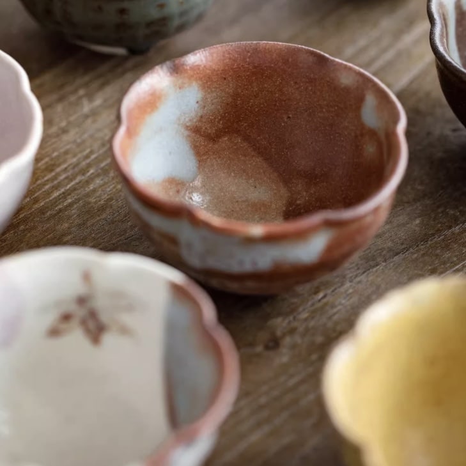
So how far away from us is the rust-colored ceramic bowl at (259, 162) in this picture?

About 36 centimeters.

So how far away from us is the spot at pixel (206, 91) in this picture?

About 35 centimeters.

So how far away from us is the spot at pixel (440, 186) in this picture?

About 36 centimeters.

